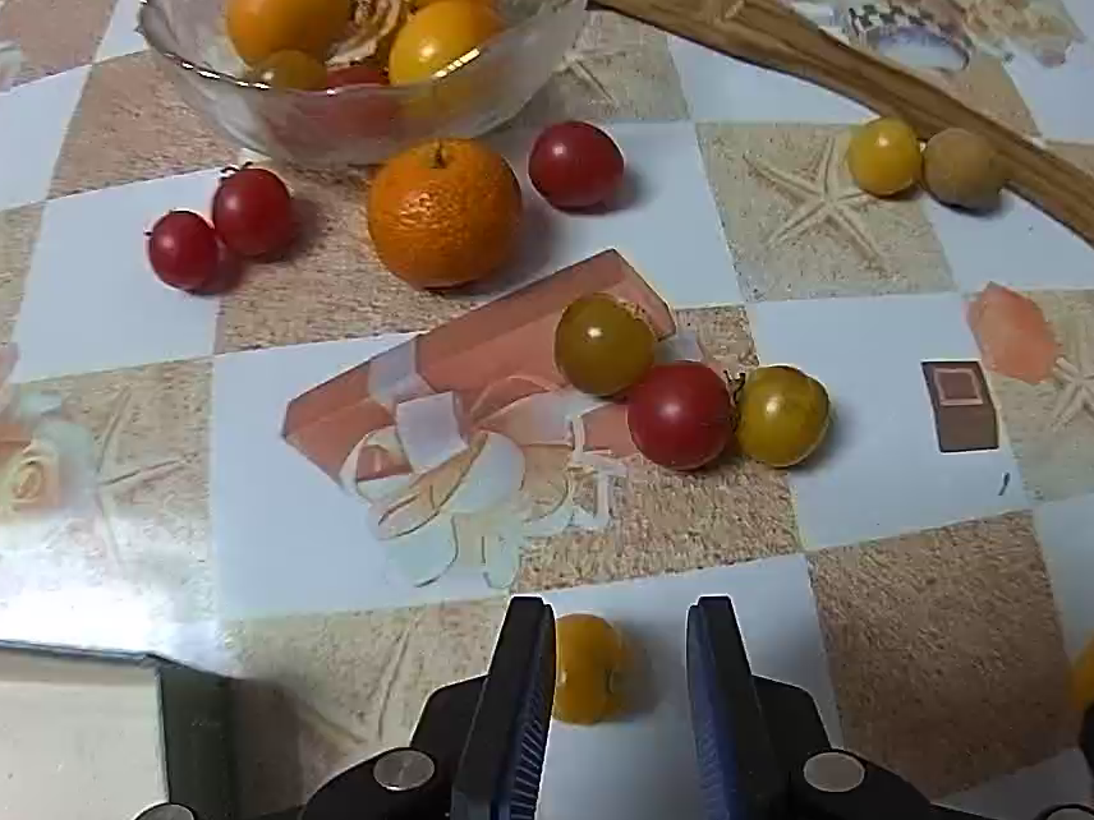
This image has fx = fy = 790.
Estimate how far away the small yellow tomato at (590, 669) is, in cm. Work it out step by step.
True span: about 2.2 cm
Opposite edges: (589, 723), (593, 614)
Span in the image = sqrt((593 - 589)^2 + (723 - 614)^2) = 109 px
Distance from the camera = focal length * true span / span in the image = 790 * 2.2 / 109 = 15.9 cm
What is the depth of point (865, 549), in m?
0.176
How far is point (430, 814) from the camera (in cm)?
7.6
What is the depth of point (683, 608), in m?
0.166
